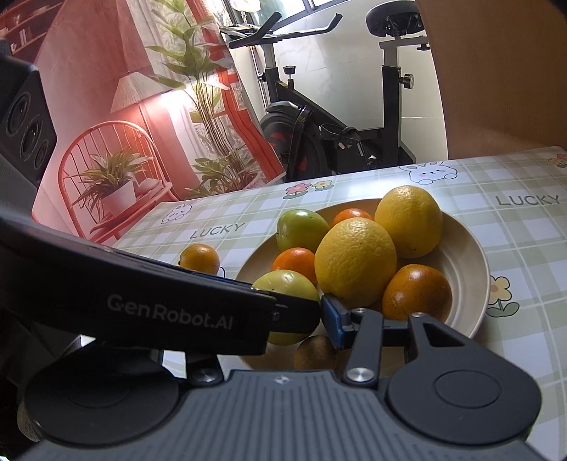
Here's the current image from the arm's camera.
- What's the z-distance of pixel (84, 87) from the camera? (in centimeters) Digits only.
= 62.8
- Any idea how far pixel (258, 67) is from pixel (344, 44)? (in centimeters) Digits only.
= 56.6
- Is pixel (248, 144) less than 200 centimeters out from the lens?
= yes
